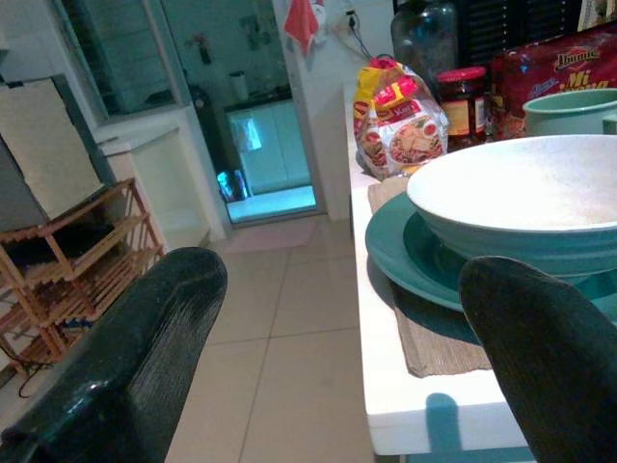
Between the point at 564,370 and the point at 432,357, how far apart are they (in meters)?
0.168

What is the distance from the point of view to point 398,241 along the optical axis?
303mm

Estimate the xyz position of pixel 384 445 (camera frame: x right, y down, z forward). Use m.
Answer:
(0.039, 0.114, 0.210)

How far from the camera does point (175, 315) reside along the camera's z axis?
2.86 inches

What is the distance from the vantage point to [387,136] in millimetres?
489

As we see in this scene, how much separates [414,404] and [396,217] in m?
0.169

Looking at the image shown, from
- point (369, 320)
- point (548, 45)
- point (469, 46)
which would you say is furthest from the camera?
point (469, 46)

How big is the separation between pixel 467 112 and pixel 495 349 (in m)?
0.516

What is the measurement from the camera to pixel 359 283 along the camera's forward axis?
12.04 inches

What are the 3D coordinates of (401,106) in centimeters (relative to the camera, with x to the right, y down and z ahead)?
(11.2, -15.6, 49.1)

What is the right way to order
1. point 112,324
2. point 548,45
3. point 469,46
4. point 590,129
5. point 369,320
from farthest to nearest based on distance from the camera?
1. point 469,46
2. point 548,45
3. point 590,129
4. point 369,320
5. point 112,324

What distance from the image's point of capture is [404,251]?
29.2cm

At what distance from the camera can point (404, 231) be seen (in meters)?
0.316

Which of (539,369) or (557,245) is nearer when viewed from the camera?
(539,369)

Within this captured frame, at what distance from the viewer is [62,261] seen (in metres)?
1.227

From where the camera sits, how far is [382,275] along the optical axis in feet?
1.001

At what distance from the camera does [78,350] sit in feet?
0.198

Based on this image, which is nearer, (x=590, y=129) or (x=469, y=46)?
(x=590, y=129)

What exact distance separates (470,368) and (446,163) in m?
0.152

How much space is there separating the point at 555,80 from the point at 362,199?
269 mm

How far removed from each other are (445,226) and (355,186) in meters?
0.312

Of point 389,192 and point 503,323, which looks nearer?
point 503,323

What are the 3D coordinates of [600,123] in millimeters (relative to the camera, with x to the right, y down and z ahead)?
(243, -91, 331)
